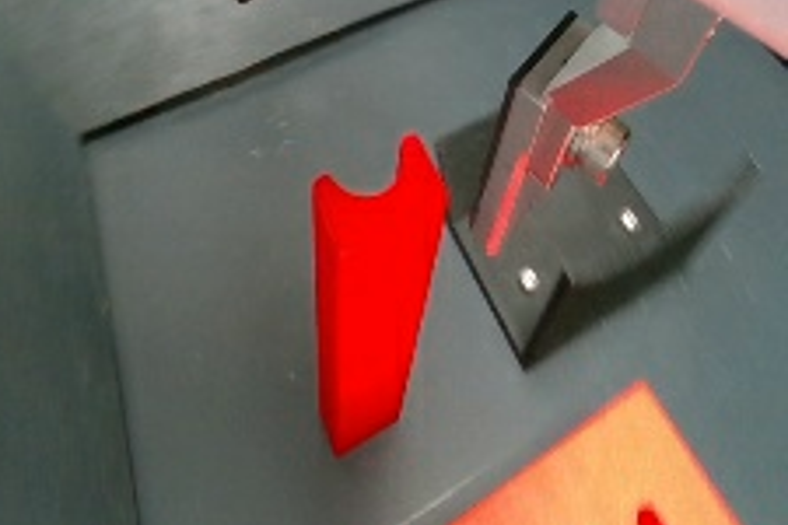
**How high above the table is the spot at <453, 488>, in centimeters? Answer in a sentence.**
It's 0.0 centimeters up.

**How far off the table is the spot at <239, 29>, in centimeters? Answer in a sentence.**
It's 2.4 centimeters up.

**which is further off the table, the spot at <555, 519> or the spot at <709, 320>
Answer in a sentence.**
It's the spot at <555, 519>.

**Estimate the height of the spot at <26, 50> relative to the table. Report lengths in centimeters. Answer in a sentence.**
It's 4.4 centimeters up.

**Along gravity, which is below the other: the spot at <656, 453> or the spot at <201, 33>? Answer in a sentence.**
It's the spot at <201, 33>.

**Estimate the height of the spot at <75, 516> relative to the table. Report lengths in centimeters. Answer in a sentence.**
Its height is 3.2 centimeters.

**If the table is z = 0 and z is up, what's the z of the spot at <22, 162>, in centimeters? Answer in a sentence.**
Its height is 3.9 centimeters.

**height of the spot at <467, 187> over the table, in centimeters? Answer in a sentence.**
It's 1.7 centimeters up.

